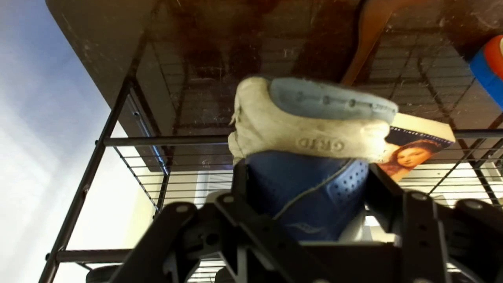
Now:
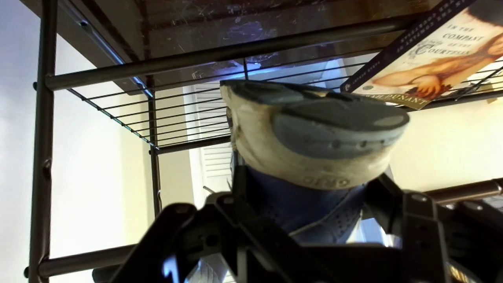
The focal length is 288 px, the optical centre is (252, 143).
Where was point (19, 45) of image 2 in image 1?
[82, 125]
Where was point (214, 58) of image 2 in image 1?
[212, 141]
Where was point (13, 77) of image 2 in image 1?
[69, 147]
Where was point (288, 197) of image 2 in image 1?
moved
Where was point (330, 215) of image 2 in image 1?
moved
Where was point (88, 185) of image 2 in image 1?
hidden
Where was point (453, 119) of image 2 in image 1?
hidden
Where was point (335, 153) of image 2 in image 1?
moved
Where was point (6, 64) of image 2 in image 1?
[68, 136]
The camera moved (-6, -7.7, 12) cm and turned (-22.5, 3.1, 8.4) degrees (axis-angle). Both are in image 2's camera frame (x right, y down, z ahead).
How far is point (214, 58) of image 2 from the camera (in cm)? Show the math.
Same point in image 1: (212, 141)
Lens distortion: small
Without the rotation = (212, 141) rotated by (22.5, -3.1, -8.4) degrees = (183, 29)
Parallax in x = 183 − 214 = -31 px
Pixels from centre = 183 − 252 = -69 px
Depth = (focal length × move right − pixels from centre × move ahead) / parallax = (288 × (-6) − (-69) × 12) / (-31) = (-1728 − (-828)) / (-31) = -900 / (-31) = 29.0 cm
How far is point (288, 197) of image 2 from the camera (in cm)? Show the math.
Same point in image 1: it moved, so can't triangulate
Depth by eye ≈ 14.0 cm
